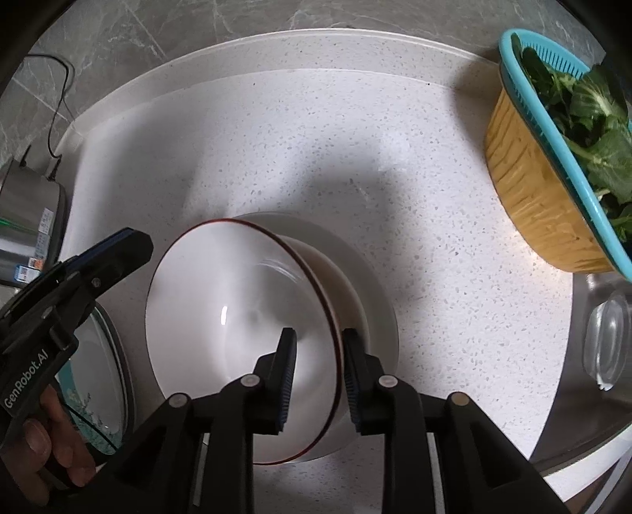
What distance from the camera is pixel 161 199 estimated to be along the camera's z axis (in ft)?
0.73

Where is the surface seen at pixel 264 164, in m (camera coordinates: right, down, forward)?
(-0.050, -0.103, 0.209)

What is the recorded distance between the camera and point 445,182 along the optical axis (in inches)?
7.17

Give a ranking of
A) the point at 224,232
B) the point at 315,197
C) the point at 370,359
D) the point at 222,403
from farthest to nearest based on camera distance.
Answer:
the point at 315,197
the point at 224,232
the point at 370,359
the point at 222,403

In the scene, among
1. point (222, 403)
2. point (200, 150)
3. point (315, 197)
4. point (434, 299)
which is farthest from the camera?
point (200, 150)

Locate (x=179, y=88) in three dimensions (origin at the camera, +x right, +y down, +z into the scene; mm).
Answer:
(-226, -306, 263)

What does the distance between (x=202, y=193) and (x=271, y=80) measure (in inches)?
6.90

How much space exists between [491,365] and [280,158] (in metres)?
0.26

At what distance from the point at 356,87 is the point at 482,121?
15.0 cm

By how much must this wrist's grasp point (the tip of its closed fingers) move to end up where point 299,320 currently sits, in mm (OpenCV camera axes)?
(-12, -8, 23)

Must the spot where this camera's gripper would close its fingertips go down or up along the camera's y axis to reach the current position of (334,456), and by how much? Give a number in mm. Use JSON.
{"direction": "down", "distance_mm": 116}

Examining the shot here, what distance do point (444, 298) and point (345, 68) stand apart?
0.931 ft

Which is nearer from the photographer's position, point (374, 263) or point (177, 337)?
point (177, 337)

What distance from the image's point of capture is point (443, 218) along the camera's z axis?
178mm

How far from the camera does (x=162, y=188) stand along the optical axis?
22.6 centimetres

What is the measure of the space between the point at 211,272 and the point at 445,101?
0.963 ft

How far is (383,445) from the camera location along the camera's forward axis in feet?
0.51

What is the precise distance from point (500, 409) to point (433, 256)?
0.15 meters

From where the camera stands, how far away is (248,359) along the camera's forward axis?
0.16 metres

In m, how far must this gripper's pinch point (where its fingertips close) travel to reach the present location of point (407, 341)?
0.08

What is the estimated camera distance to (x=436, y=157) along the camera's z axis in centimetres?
18.7

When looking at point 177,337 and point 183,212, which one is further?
point 183,212

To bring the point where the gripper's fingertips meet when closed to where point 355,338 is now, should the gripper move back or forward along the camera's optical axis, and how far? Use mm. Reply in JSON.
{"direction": "back", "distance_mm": 26}

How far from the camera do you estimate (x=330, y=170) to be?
198mm

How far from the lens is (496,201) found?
0.566 feet

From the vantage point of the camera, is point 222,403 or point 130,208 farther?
point 130,208

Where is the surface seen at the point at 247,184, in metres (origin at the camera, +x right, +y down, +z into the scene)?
(-0.064, -0.084, 0.207)
